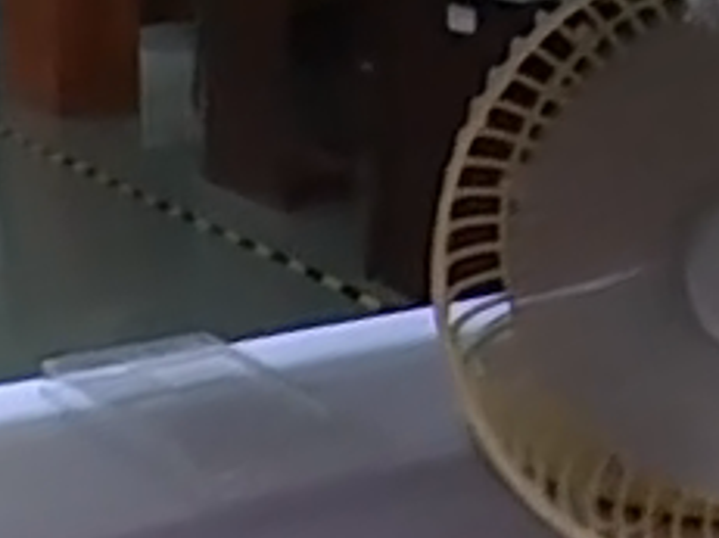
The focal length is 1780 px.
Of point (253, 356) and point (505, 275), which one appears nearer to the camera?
point (505, 275)

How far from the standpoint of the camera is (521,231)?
0.533 meters

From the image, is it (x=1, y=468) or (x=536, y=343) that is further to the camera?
(x=1, y=468)

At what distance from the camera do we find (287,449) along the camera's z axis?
59.8 centimetres

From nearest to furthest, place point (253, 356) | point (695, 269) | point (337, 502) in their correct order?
1. point (695, 269)
2. point (337, 502)
3. point (253, 356)

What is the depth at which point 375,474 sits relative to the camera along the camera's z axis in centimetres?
58.2

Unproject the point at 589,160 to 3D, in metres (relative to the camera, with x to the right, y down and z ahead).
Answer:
(0.067, -0.032, 0.517)

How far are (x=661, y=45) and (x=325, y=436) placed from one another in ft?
0.584

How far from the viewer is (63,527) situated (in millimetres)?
611

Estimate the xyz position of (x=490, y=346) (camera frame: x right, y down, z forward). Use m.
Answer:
(0.040, 0.024, 0.542)

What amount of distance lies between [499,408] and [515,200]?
6.4cm

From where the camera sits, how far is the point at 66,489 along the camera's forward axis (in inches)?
24.13

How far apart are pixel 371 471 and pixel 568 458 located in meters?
0.071

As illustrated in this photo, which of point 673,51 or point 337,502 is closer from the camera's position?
point 673,51

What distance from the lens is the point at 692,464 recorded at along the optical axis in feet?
1.806

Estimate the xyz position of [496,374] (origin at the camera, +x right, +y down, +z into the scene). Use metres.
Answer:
(0.042, 0.032, 0.544)

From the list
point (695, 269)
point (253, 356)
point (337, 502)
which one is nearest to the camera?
point (695, 269)

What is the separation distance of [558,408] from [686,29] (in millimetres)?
120

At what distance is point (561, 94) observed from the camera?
51.6 centimetres

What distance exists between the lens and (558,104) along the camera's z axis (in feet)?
1.689

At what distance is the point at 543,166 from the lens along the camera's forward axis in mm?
523

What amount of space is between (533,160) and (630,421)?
8.4 cm

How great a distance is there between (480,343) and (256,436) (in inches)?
3.97
